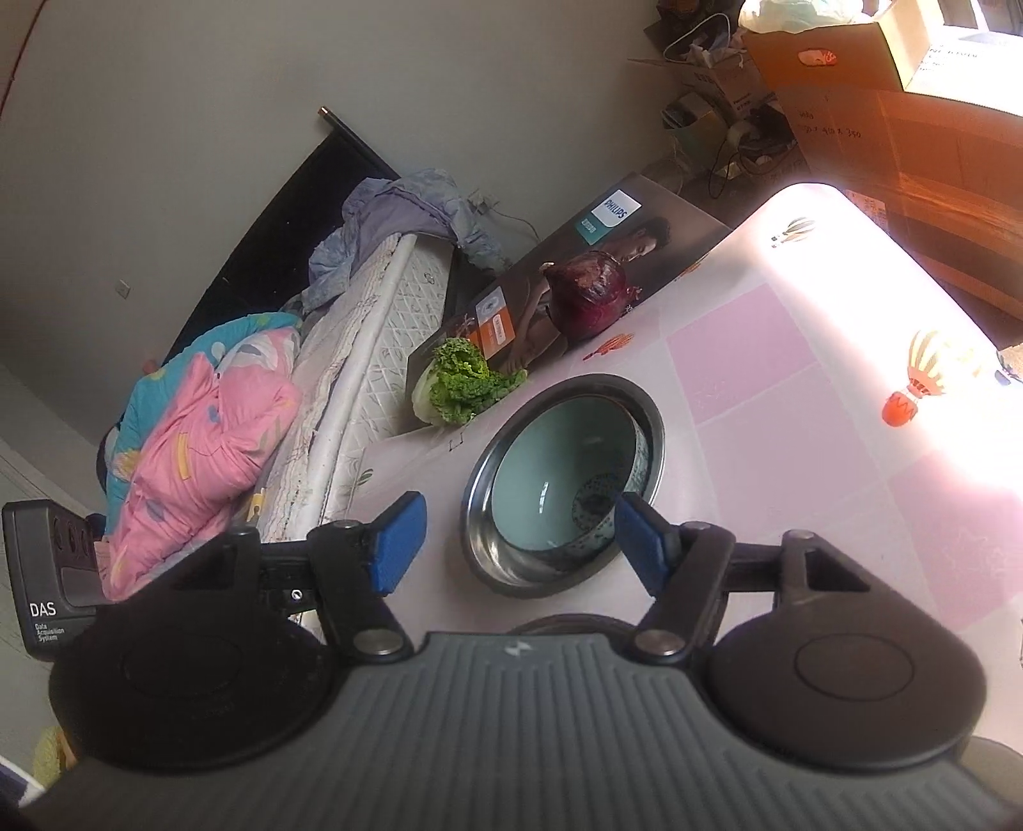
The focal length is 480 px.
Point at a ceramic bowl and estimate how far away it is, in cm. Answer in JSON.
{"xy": [563, 472], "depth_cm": 34.1}
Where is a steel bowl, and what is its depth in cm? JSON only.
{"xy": [656, 427], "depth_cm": 28.3}
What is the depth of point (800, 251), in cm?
33.7
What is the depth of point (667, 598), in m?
0.067
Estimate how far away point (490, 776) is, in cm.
3.5
